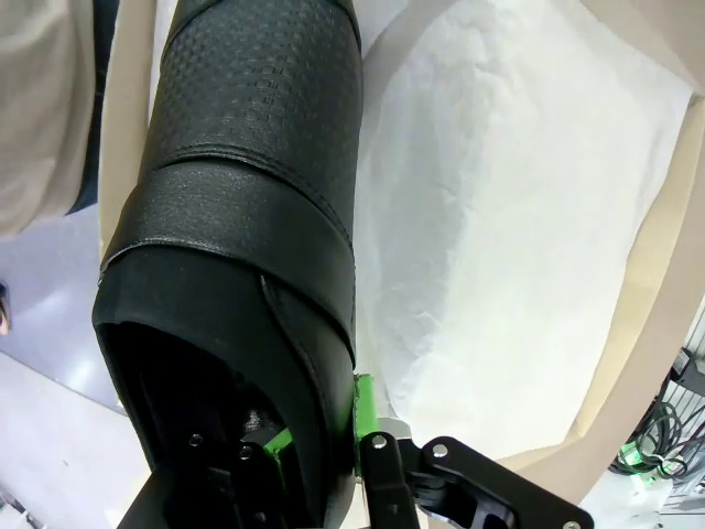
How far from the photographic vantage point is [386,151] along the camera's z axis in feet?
0.687

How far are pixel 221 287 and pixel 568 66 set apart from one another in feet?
0.684

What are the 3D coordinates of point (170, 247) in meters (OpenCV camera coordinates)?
(-0.039, -0.006, 0.080)

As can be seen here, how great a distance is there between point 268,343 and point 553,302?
0.771 feet

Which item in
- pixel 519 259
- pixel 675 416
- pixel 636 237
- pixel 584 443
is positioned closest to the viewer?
pixel 519 259

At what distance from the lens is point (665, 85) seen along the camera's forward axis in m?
0.201

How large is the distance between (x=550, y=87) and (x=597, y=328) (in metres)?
0.216

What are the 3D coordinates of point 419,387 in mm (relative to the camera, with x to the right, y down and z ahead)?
(41, 70, 237)

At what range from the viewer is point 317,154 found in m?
0.103

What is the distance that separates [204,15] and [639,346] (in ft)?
1.444

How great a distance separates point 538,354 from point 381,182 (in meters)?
0.172

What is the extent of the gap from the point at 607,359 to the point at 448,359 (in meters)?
0.199

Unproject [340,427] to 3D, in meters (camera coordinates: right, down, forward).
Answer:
(-0.003, 0.040, 0.100)

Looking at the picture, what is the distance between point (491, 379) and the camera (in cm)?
25.9

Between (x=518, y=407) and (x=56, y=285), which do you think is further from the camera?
(x=56, y=285)

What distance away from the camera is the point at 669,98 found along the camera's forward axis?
0.671 ft

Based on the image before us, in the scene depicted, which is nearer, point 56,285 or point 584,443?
point 584,443

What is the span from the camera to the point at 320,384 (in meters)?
0.089

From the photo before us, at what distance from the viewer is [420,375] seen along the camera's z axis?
0.767 feet

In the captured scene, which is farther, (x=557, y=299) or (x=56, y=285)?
(x=56, y=285)

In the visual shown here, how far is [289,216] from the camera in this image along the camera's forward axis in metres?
0.092

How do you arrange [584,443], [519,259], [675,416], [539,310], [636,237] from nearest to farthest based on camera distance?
[519,259] < [539,310] < [636,237] < [584,443] < [675,416]

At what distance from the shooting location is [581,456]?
38.7 centimetres
